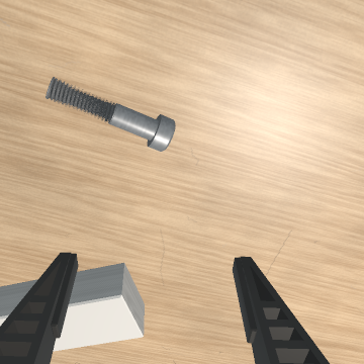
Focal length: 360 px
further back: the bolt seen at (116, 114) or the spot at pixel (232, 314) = the spot at pixel (232, 314)
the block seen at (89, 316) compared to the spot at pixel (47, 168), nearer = the spot at pixel (47, 168)
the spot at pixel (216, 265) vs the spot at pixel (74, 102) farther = the spot at pixel (216, 265)
